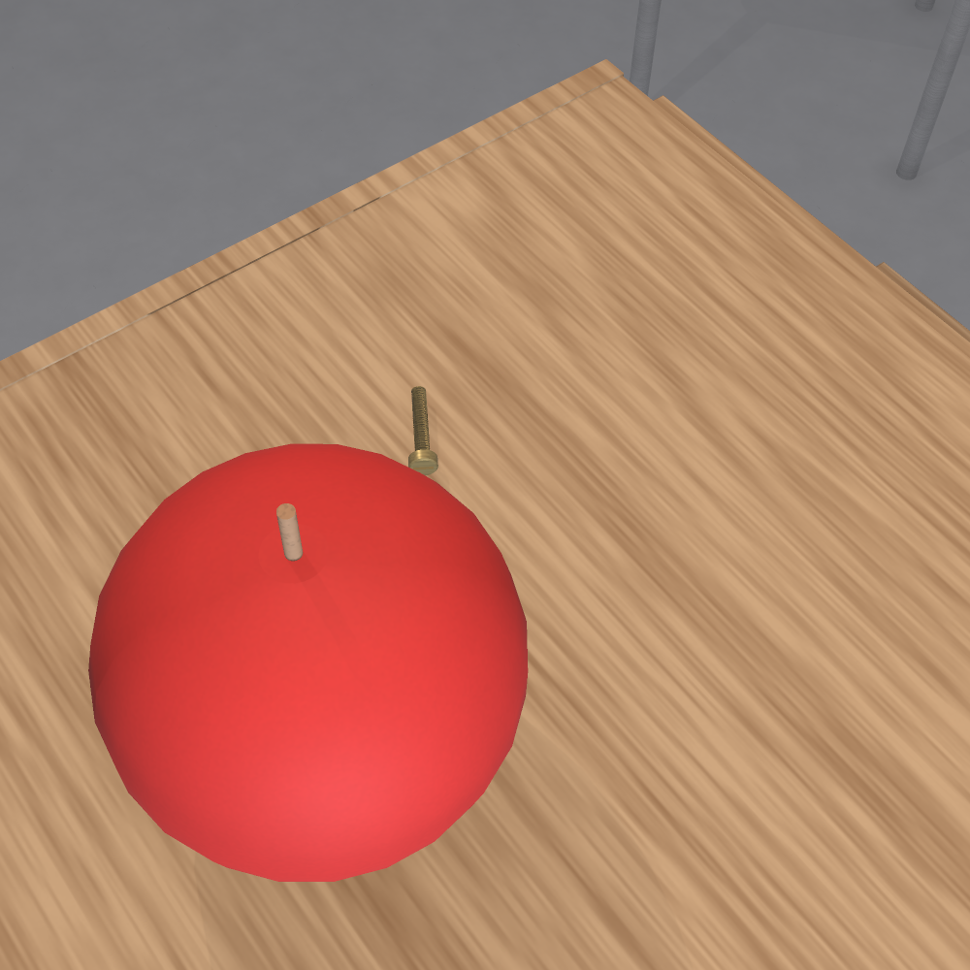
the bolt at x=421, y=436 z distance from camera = 27 cm
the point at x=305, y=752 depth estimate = 18 cm
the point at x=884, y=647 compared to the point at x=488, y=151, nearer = the point at x=884, y=647
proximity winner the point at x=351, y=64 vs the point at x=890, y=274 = the point at x=890, y=274
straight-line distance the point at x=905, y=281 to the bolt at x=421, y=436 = 29 cm
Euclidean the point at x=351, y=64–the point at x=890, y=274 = 164 cm
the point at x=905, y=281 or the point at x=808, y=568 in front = the point at x=808, y=568
